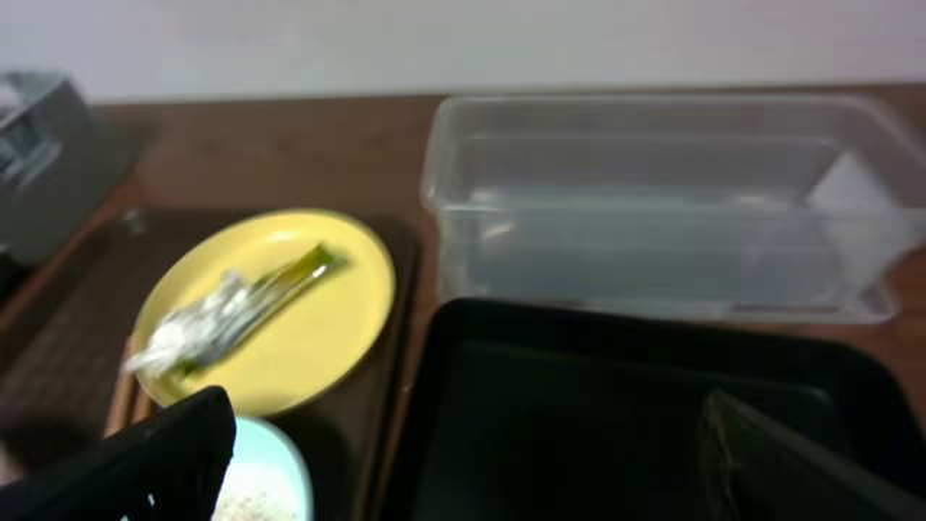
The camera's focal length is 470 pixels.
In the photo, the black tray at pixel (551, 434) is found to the right of the gripper.
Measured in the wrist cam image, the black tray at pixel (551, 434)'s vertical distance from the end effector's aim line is 14.6 cm down.
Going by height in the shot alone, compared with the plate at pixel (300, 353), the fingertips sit lower.
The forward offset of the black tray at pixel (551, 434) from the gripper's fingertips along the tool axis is 14.5 cm.
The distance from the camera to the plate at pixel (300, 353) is 33.2 cm.
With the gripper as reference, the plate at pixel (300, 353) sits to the left.
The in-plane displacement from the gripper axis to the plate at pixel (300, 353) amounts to 11.3 cm left and 12.8 cm down.
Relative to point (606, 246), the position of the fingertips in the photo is lower.
